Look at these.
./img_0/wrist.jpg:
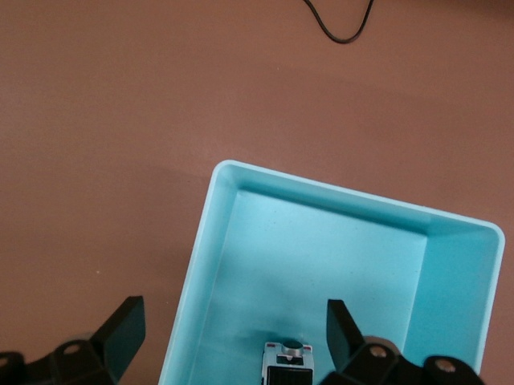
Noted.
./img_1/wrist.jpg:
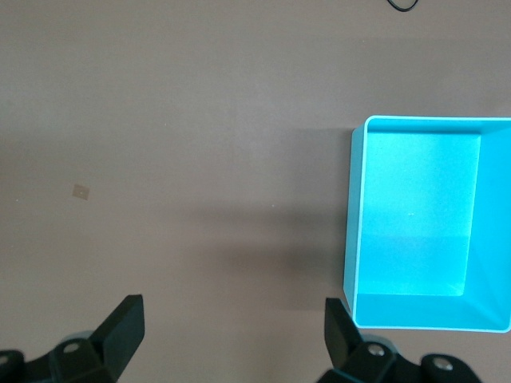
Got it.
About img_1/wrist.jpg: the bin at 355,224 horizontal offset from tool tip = Right by 0.169 m.
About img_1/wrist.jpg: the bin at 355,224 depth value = 0.486 m.
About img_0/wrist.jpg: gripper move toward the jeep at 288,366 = Right by 0.040 m / down by 0.120 m / forward by 0.116 m.
